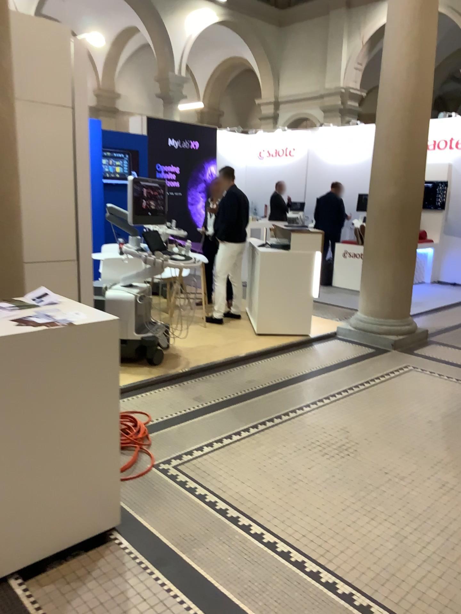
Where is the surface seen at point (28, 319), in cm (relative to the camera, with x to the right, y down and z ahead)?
(-81, 6, 206)

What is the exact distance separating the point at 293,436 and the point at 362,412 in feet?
2.22

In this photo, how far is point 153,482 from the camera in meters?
2.71

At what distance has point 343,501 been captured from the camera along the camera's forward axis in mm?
2596

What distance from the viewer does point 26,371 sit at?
191cm

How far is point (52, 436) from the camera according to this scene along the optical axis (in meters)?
2.03

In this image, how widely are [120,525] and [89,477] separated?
0.34 meters

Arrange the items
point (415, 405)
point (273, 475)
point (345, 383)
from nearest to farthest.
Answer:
point (273, 475)
point (415, 405)
point (345, 383)

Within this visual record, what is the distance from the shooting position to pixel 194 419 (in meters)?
3.50

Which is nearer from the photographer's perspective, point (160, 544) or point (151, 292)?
point (160, 544)

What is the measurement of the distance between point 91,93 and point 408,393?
323 cm

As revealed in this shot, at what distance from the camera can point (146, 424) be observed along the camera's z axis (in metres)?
3.37

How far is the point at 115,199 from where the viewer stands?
13.3ft

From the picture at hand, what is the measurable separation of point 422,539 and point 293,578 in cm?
68

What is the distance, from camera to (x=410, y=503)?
2602 millimetres

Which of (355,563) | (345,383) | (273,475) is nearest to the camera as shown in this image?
(355,563)

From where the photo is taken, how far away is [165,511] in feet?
8.11

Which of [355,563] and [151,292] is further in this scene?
[151,292]

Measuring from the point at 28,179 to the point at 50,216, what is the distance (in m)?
0.26

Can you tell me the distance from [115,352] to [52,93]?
1908mm

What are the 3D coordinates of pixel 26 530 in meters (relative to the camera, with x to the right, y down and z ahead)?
(-0.81, 0.89, 2.04)

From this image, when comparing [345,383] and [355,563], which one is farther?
[345,383]

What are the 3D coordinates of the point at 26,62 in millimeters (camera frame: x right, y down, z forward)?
(-1232, -1460, 3080)
